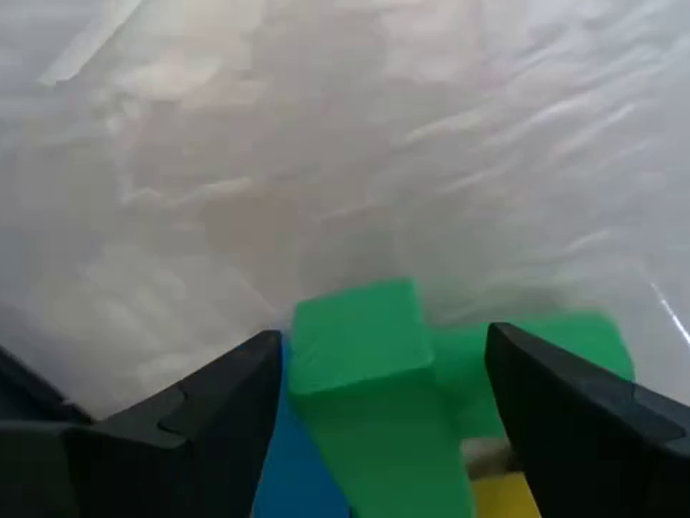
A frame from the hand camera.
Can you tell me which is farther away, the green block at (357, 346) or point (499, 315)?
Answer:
Point (499, 315) is more distant.
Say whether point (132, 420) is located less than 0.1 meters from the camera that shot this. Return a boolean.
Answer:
true
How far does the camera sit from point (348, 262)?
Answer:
The depth is 12.4 centimeters.
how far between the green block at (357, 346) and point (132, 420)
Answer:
About 5.8 centimeters, straight-line.
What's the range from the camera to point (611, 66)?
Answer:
I'd say 10.9 centimeters.
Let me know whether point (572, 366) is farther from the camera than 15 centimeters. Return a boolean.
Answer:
false
